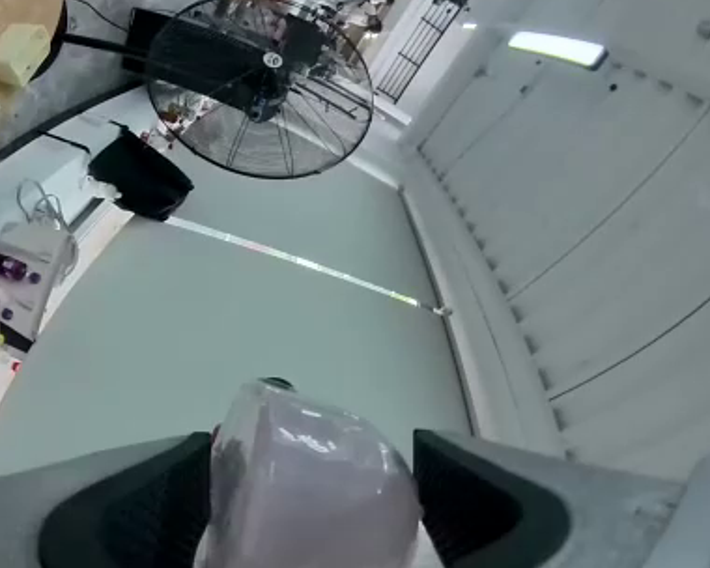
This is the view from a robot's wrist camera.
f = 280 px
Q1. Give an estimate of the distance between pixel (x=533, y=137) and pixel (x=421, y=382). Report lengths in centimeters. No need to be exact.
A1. 224 centimeters

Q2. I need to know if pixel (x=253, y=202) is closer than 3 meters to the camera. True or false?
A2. True

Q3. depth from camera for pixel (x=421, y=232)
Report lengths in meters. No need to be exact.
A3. 2.60 meters

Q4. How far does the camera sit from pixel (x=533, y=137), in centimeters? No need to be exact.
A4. 211 centimeters

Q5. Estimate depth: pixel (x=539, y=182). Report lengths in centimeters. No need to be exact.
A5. 198 centimeters

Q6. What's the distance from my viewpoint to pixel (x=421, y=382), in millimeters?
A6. 1448 millimeters

